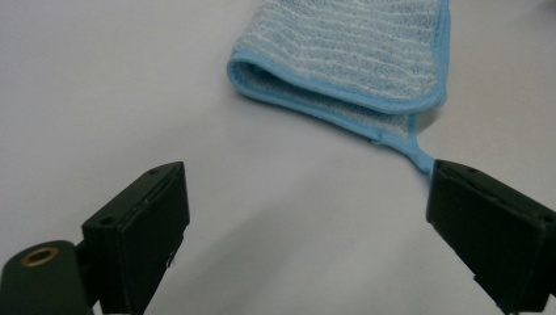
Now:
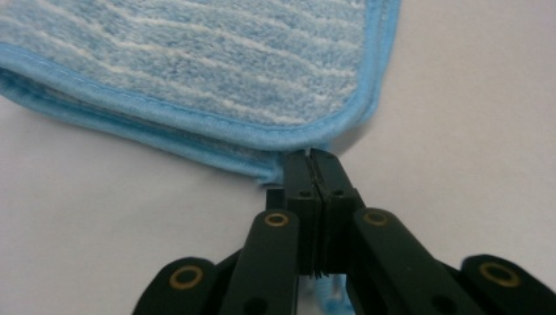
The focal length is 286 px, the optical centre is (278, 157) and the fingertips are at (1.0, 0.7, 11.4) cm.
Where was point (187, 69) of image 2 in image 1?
[340, 70]
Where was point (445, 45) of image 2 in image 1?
[478, 70]
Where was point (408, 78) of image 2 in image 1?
[458, 88]
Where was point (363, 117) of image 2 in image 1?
[441, 101]
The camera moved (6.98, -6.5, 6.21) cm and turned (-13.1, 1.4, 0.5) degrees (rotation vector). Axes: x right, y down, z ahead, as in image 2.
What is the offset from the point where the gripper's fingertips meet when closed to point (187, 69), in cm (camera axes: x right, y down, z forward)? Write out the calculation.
In image 1: (340, 70)
Lens distortion: small
Without the rotation = (340, 70) rotated by (13.1, -1.4, -0.5) degrees = (338, -8)
Shift in x = 338 − 187 = 151 px
Pixels from centre = 338 − 278 = 60 px
Depth = (focal length × move right − pixels from centre × move ahead) / shift = (286 × 6.98 − 60 × 6.21) / 151 = (1996.28 − 372.6) / 151 = 1623.68 / 151 = 10.8 cm
Right of the camera = (x − centre x) × depth / focal length = (187 − 278) × 10.8 / 286 = -3.4 cm
Down from the camera = (y − centre y) × depth / focal length = (69 − 157) × 10.8 / 286 = -3.3 cm
Offset = (right, down, depth) − fingertips = (-3.4, -3.3, 10.8) − (1.0, 0.7, 11.4) = (-4.4, -4.0, -0.6) cm
If I closed now, would that point be between the fingertips? no
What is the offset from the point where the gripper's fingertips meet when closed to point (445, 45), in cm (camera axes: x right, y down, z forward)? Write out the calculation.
In image 1: (478, 70)
Lens distortion: small
Without the rotation = (478, 70) rotated by (13.1, -1.4, -0.5) degrees = (487, -8)
Shift in y = -8 − 45 = -53 px
Pixels from centre = -8 − 157 = -165 px
Depth = (focal length × move down − pixels from centre × move ahead) / shift = (286 × (-6.5) − (-165) × 6.21) / (-53) = (-1859 − (-1024.65)) / (-53) = -834.35 / (-53) = 15.7 cm
Right of the camera = (x − centre x) × depth / focal length = (445 − 278) × 15.7 / 286 = 9.2 cm
Down from the camera = (y − centre y) × depth / focal length = (45 − 157) × 15.7 / 286 = -6.1 cm
Offset = (right, down, depth) − fingertips = (9.2, -6.1, 15.7) − (1.0, 0.7, 11.4) = (8.2, -6.8, 4.3) cm
If I closed now, would that point be between the fingertips? no
